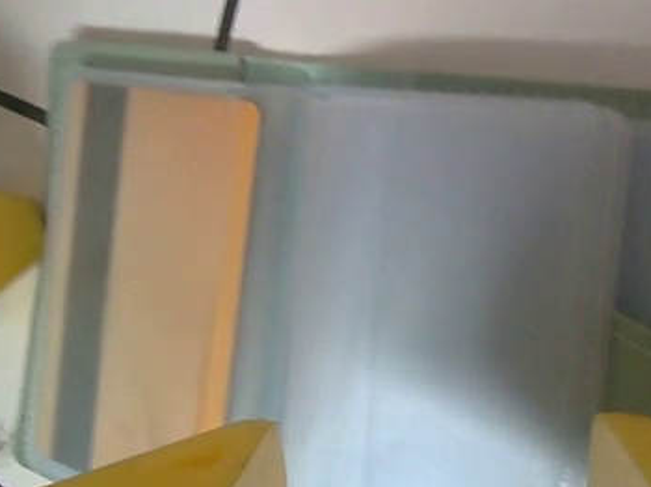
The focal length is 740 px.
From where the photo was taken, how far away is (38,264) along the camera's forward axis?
19.4 centimetres

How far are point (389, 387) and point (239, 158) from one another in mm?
52

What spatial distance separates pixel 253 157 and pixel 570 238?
0.062m

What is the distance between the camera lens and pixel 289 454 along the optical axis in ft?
0.469

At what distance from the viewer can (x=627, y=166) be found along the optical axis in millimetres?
110

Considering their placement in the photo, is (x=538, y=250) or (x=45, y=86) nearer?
(x=538, y=250)

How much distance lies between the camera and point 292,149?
0.141m

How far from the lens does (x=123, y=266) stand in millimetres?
165

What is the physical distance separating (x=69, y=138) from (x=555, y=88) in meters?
0.110

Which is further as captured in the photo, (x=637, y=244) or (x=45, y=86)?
(x=45, y=86)

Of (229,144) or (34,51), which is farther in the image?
(34,51)

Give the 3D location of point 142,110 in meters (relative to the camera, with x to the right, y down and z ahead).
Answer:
(-0.038, -0.028, 0.159)

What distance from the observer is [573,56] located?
4.55 inches

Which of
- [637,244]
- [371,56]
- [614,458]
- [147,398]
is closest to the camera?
[614,458]

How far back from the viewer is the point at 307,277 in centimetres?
13.9

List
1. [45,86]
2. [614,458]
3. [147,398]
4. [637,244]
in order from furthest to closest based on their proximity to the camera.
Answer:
[45,86], [147,398], [637,244], [614,458]

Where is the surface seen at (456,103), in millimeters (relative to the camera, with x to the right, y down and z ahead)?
(23, -24, 123)

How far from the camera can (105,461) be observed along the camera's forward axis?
0.565 ft

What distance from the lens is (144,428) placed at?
164mm

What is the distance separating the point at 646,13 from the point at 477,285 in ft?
0.170

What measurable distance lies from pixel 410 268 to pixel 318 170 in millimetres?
26

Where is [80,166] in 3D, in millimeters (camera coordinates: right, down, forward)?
(-54, -17, 170)

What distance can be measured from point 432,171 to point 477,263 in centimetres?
1.8
